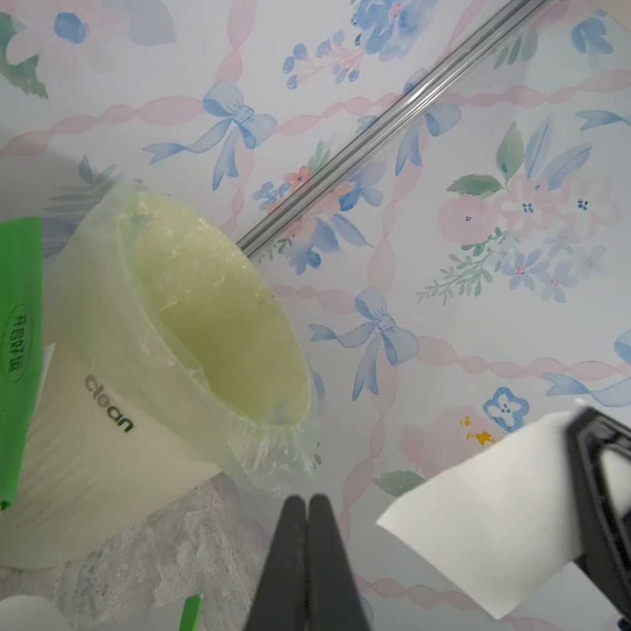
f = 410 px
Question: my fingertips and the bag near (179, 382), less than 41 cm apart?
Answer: yes

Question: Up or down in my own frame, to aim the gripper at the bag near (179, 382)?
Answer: down

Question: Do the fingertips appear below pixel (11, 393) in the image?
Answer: yes

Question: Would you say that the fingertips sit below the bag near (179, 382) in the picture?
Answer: yes

